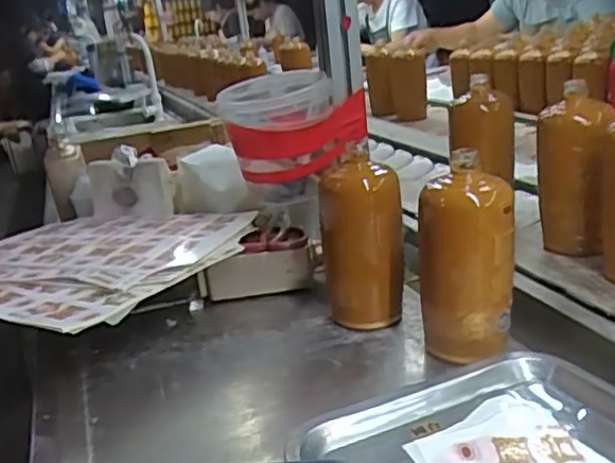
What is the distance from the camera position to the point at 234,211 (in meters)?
0.878

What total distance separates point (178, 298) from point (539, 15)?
2.252 meters

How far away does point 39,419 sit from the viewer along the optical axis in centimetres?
57.8

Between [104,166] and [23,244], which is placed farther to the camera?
[104,166]

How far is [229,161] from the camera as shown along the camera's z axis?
911 mm

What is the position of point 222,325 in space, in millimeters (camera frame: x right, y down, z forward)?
(-96, 106, 741)

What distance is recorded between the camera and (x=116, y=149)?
1.148m

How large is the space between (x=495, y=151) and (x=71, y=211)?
0.627 metres

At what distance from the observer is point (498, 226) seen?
58.4 centimetres

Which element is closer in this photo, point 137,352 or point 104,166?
point 137,352

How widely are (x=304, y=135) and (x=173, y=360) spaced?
0.960 feet

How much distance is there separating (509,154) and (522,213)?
0.094 m

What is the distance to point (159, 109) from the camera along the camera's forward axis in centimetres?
229.6

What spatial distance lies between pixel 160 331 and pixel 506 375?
1.237ft

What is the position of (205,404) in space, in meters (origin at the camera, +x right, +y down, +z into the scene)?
(-0.092, 0.154, 0.588)

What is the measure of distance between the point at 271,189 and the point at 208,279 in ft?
0.430

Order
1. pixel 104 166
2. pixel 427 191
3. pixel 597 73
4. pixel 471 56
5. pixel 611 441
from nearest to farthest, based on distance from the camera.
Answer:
pixel 611 441
pixel 427 191
pixel 104 166
pixel 597 73
pixel 471 56

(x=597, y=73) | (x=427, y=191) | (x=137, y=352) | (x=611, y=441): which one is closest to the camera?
(x=611, y=441)

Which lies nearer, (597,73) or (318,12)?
(318,12)

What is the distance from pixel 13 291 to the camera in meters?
0.681

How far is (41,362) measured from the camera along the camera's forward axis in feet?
2.287

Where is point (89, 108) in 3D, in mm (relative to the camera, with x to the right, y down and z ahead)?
(-925, -520, 2791)

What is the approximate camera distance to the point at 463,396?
21.61 inches
